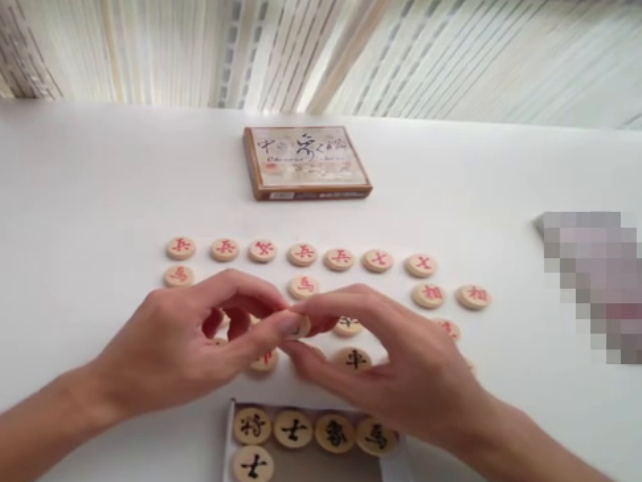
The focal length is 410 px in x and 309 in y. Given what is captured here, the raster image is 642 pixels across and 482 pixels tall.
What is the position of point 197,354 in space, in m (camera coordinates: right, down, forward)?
(-0.072, 0.085, 0.238)

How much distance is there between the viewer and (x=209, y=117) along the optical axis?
47.2 centimetres

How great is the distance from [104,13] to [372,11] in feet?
0.832

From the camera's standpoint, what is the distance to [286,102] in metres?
0.480

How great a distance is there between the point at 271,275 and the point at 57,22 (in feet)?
1.310

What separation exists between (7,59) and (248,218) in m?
0.345

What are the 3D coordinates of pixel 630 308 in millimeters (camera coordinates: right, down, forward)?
(232, 64, 419)

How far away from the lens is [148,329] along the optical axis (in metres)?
0.228

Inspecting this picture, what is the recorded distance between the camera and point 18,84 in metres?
0.382

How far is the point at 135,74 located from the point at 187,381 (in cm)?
42.3

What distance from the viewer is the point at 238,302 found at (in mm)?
269

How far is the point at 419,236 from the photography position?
426mm

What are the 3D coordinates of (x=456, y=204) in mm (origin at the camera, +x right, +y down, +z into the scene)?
(129, -54, 469)

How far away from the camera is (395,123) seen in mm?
595

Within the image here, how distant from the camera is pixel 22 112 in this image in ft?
1.305

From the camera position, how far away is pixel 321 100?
1.581ft
